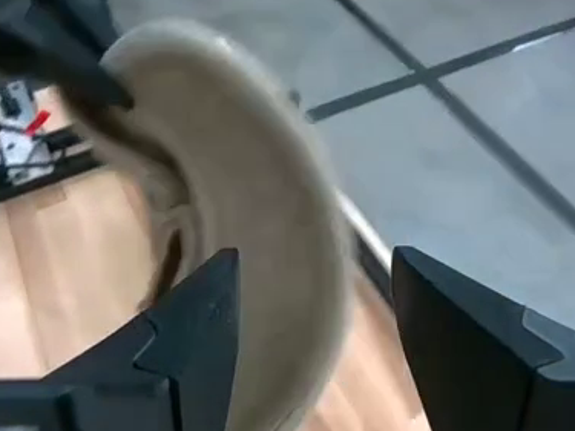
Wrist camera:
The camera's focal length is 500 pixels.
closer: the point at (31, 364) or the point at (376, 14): point at (31, 364)
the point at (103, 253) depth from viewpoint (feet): 1.9
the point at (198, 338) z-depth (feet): 0.2
